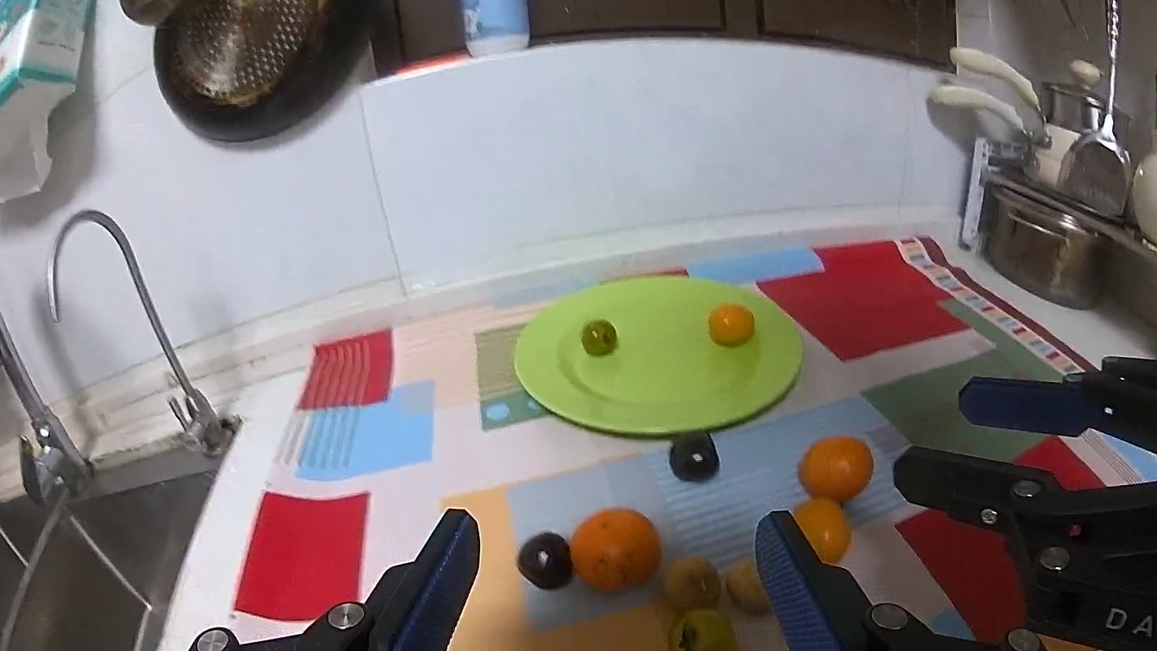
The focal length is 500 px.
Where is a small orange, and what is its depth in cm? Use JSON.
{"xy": [731, 323], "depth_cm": 37.7}
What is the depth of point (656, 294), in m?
0.455
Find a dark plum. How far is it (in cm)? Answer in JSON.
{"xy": [693, 460], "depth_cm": 27.2}
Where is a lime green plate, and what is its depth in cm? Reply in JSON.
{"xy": [665, 397], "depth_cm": 34.5}
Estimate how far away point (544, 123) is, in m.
0.395
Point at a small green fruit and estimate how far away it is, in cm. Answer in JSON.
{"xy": [598, 336], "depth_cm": 38.0}
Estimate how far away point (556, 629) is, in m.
0.214
